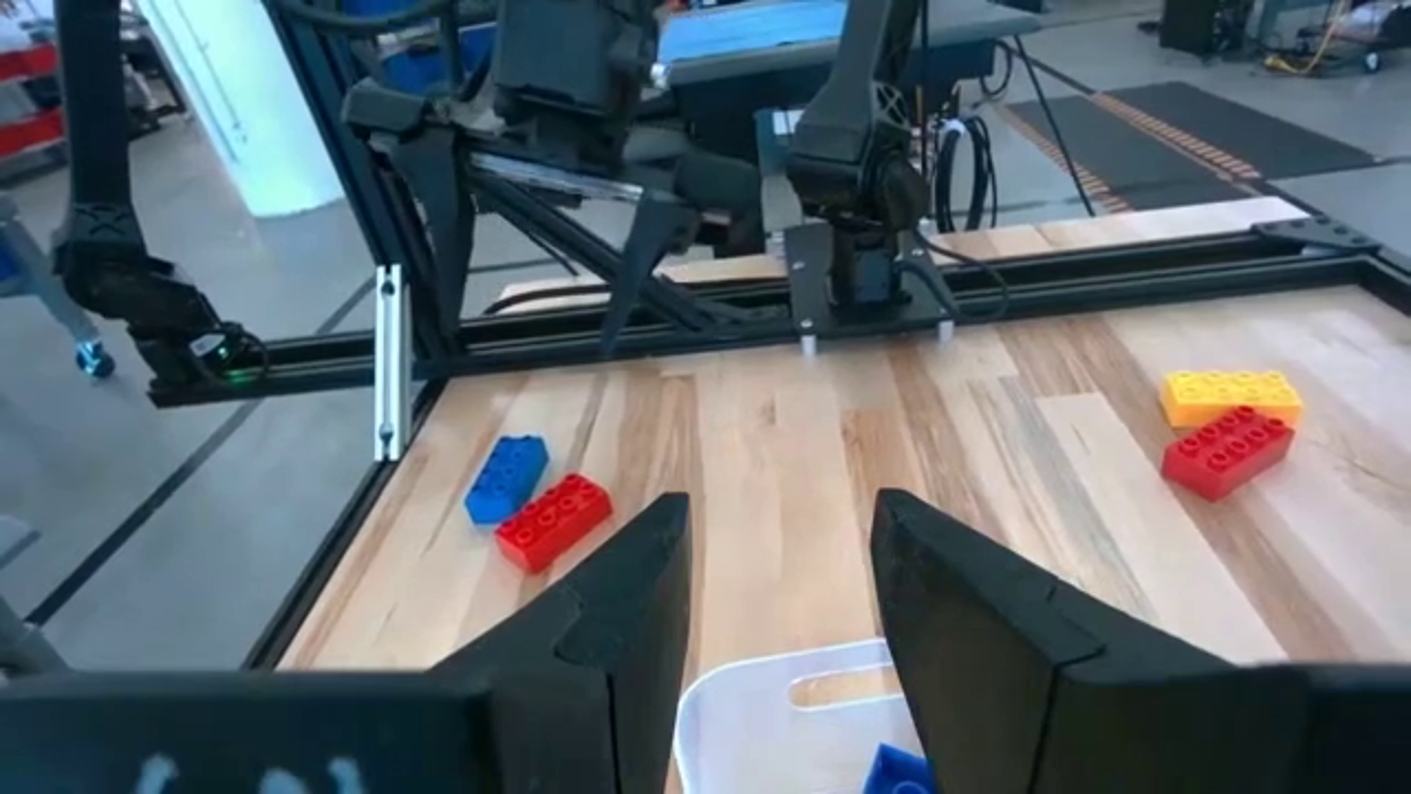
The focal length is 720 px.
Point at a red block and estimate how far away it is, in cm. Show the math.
Location: (561, 517)
Edges: (510, 557), (599, 485)
Span in pixels = √((599 - 510)² + (557 - 485)²) = 114 px
Actual span ≈ 6.5 cm
Distance from the camera = focal length · actual span / span in pixels = 720 · 6.5 / 114 = 41.1 cm
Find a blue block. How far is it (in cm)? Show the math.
Location: (516, 464)
Edges: (483, 524), (531, 437)
Span in pixels = √((531 - 483)² + (524 - 437)²) = 99 px
Actual span ≈ 6.6 cm
Distance from the camera = focal length · actual span / span in pixels = 720 · 6.6 / 99 = 48.0 cm
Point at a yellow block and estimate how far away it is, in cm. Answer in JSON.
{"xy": [1207, 393], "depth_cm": 42.7}
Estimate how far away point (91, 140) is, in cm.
51.5
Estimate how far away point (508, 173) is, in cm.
33.0
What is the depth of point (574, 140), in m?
0.31
